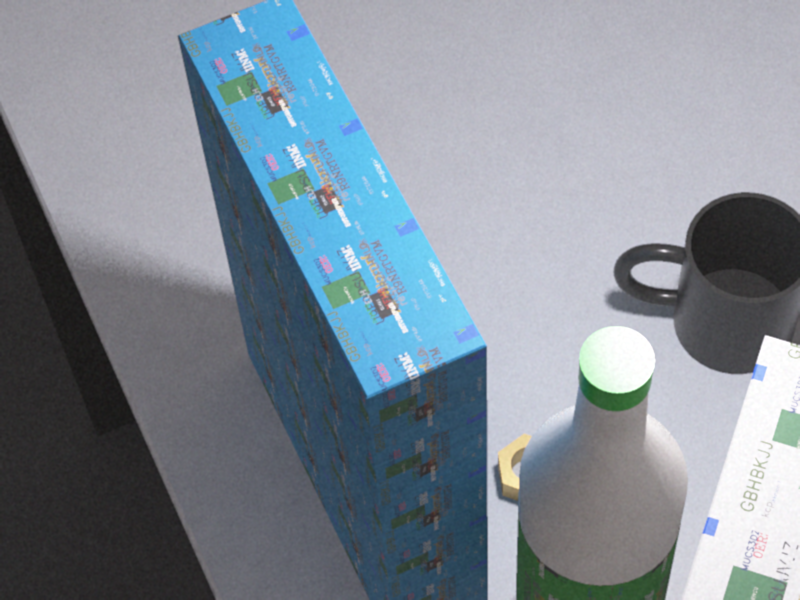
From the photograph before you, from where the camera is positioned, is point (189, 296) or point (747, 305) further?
point (189, 296)

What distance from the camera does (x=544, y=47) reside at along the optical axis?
127.5 cm

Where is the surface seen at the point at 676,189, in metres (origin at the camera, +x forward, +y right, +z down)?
(1.221, 0.164, -0.066)

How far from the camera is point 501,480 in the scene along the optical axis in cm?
112.3

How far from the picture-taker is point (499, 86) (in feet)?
4.140

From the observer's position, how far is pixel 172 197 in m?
1.232

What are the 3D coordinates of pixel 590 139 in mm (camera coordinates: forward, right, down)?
(1240, 115, -97)

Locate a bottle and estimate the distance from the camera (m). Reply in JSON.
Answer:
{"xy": [601, 485], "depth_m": 0.886}

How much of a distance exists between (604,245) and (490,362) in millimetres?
102

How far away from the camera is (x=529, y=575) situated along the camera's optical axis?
3.224ft

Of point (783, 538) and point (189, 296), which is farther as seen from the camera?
point (189, 296)

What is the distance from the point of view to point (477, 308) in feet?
3.893

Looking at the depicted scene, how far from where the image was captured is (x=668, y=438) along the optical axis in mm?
919

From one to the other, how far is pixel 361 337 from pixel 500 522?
0.316 m

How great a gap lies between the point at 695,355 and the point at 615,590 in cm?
24.5

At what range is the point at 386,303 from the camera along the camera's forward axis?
33.04 inches

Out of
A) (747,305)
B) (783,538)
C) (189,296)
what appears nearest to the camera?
(783,538)

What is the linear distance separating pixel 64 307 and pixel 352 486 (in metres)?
0.978
